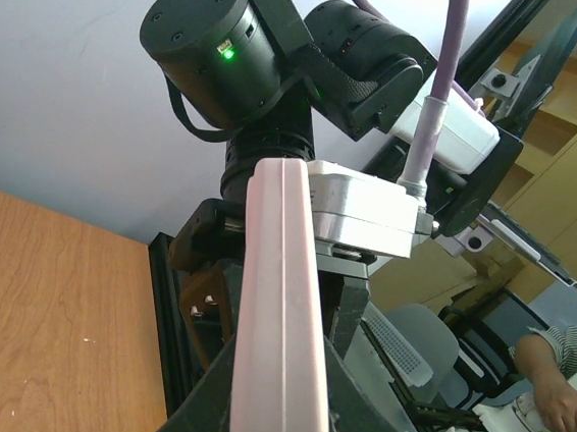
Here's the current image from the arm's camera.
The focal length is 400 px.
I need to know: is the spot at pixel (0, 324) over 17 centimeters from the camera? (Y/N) Y
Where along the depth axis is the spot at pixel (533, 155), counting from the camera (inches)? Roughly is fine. 138 inches
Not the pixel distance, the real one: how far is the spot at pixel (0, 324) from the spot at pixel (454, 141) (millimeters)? 471 millimeters
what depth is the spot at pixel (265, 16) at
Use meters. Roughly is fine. 0.19 meters
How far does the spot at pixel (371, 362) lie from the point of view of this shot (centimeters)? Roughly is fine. 90 centimeters
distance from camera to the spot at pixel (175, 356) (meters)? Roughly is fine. 0.52 meters
